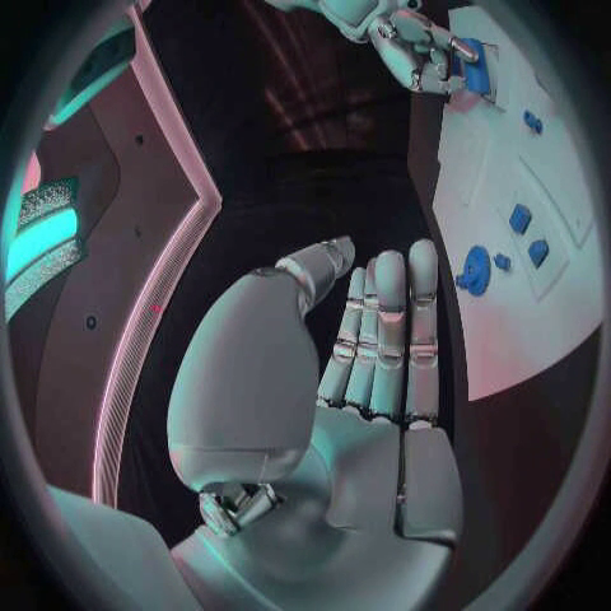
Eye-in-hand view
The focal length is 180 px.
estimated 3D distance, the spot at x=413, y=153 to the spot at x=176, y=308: 67.3 inches
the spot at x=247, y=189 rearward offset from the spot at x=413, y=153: 40.2 inches
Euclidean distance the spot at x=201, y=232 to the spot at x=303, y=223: 44.5 inches
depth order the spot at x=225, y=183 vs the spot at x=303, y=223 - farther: the spot at x=225, y=183
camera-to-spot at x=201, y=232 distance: 57.7 inches
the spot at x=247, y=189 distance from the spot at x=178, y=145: 30.3 inches
